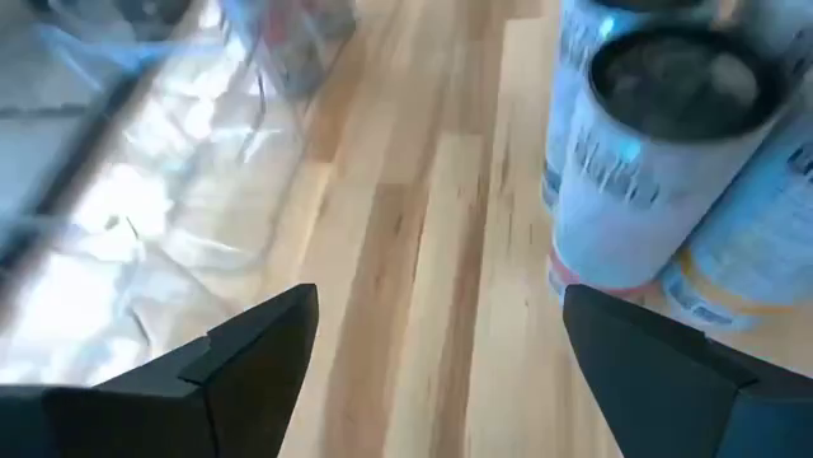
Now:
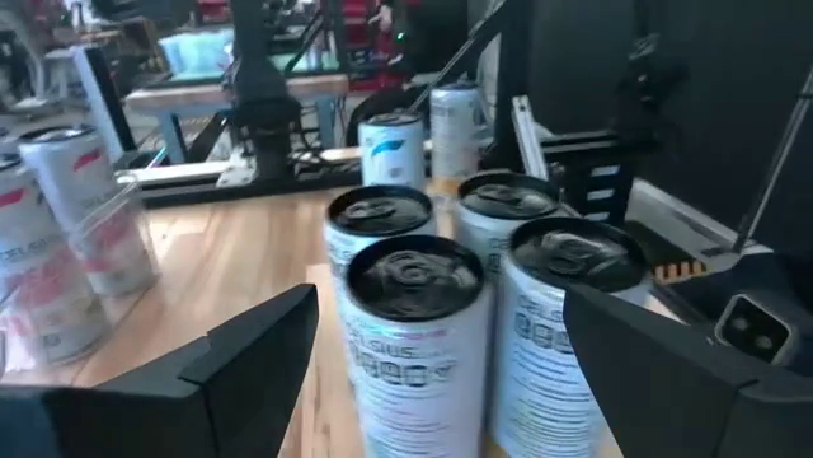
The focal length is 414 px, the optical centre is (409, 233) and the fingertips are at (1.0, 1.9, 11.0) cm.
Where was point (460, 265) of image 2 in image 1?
[744, 70]
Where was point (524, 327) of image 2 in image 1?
[810, 163]
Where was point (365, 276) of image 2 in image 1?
[612, 67]
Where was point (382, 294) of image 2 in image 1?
[630, 96]
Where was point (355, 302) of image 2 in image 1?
[594, 101]
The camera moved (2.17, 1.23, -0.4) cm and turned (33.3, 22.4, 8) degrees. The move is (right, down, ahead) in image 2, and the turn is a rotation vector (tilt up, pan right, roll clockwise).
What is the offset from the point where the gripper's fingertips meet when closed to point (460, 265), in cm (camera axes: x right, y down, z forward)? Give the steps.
Match in image 1: (744, 70)
Lens distortion: small
Corrected for the turn = (744, 70) rotated by (-33.3, -22.4, -8) degrees = (515, 303)
Parallax in x = 515 - 460 = 55 px
Pixels from centre = 515 - 409 = 106 px
Depth = (focal length * move right - pixels from centre * move ahead) / parallax = (414 * 2.17 - 106 * (-0.4)) / 55 = (898.38 - (-42.4)) / 55 = 940.78 / 55 = 17.1 cm
Right of the camera = (x - centre x) * depth / focal length = (460 - 409) * 17.1 / 414 = 2.1 cm
Down from the camera = (y - centre y) * depth / focal length = (265 - 233) * 17.1 / 414 = 1.3 cm
Offset = (right, down, depth) - fingertips = (2.1, 1.3, 17.1) - (1.0, 1.9, 11.0) = (1.1, -0.6, 6.1) cm
Between the fingers? no
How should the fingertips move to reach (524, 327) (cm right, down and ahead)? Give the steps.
Match in image 1: (810, 163)
Lens distortion: small
Corrected for the turn = (810, 163) rotated by (-33.3, -22.4, -8) degrees = (586, 367)
Parallax in x = 586 - 524 = 62 px
Pixels from centre = 586 - 409 = 177 px
Depth = (focal length * move right - pixels from centre * move ahead) / parallax = (414 * 2.17 - 177 * (-0.4)) / 62 = (898.38 - (-70.8)) / 62 = 969.18 / 62 = 15.6 cm
Right of the camera = (x - centre x) * depth / focal length = (524 - 409) * 15.6 / 414 = 4.3 cm
Down from the camera = (y - centre y) * depth / focal length = (327 - 233) * 15.6 / 414 = 3.5 cm
Offset = (right, down, depth) - fingertips = (4.3, 3.5, 15.6) - (1.0, 1.9, 11.0) = (3.3, 1.6, 4.6) cm
Between the fingers? no
